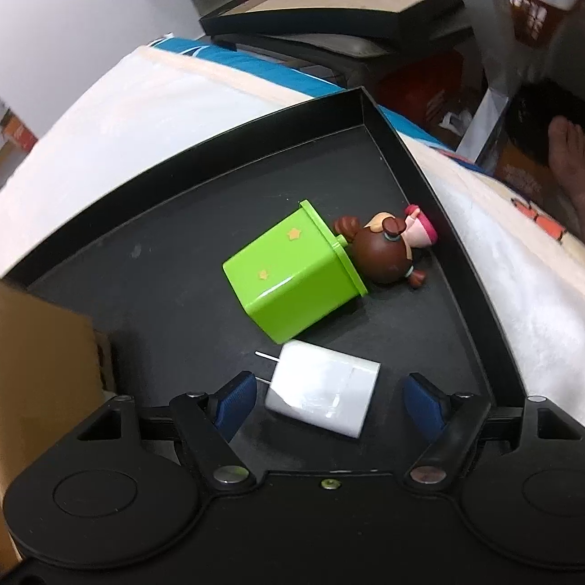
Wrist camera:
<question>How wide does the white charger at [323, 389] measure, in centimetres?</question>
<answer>Something like 4.5 centimetres.</answer>
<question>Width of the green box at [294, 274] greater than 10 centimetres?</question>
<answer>No.</answer>
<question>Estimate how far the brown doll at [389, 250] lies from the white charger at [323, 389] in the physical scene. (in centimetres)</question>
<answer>That's roughly 6.9 centimetres.</answer>
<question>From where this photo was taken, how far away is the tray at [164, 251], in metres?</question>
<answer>It's 0.203 metres away.</answer>
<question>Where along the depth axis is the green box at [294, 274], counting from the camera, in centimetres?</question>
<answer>It's 13.5 centimetres away.</answer>
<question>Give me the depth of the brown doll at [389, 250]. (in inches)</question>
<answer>It's roughly 5.9 inches from the lens.</answer>
